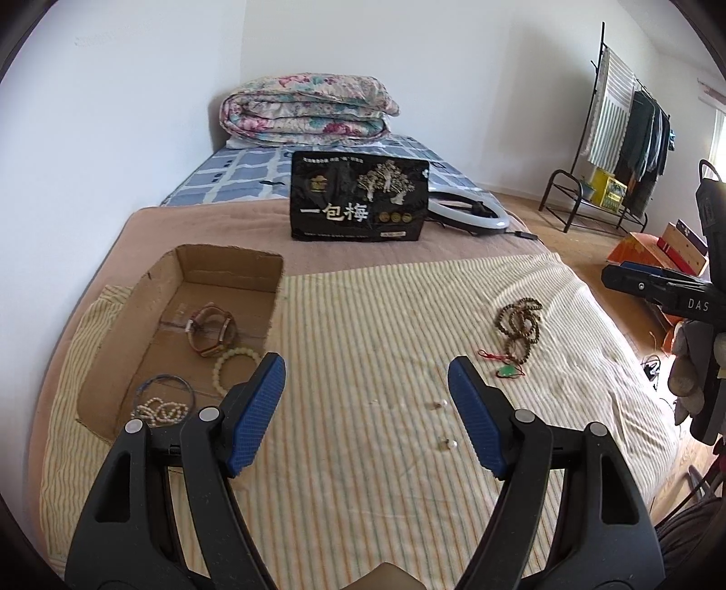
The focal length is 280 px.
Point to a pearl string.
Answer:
(159, 411)

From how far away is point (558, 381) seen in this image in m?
0.293

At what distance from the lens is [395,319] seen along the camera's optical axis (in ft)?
1.153

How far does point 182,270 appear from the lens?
331 millimetres

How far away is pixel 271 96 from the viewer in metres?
0.865

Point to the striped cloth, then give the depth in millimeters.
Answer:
(363,309), 357 millimeters

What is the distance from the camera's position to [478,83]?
132.5 centimetres

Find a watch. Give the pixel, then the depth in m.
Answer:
(211,329), 0.291 m

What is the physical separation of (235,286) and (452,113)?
1.723 metres

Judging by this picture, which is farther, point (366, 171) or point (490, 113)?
point (490, 113)

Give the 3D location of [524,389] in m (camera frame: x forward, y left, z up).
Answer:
(0.282, -0.195, -0.125)

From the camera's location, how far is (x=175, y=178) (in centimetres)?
66.9

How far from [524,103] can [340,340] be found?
6.882ft

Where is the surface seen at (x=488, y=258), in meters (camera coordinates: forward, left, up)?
(0.484, -0.233, 0.053)

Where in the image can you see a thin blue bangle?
(166, 388)

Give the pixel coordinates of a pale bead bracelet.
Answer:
(236, 370)

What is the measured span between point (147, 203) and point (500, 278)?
2.653 feet

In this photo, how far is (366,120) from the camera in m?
1.039

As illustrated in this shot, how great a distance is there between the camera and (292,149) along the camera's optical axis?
98.6 cm

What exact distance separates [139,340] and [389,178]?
437mm

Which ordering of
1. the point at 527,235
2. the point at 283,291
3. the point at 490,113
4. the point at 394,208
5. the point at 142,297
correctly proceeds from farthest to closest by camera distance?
the point at 490,113
the point at 527,235
the point at 394,208
the point at 283,291
the point at 142,297

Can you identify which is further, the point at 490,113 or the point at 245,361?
the point at 490,113
